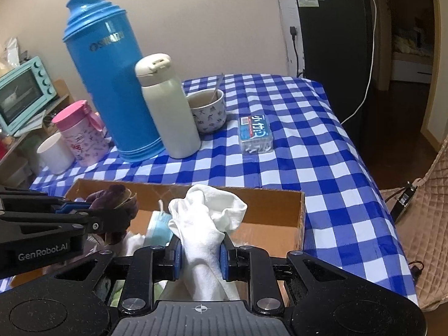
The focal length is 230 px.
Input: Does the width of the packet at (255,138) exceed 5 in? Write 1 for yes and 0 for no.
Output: 0
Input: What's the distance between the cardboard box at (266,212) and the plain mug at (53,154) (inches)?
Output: 19.9 in
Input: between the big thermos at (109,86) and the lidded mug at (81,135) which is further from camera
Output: the lidded mug
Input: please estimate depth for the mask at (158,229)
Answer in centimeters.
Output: 27.8 cm
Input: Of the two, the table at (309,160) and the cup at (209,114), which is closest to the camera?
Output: the table
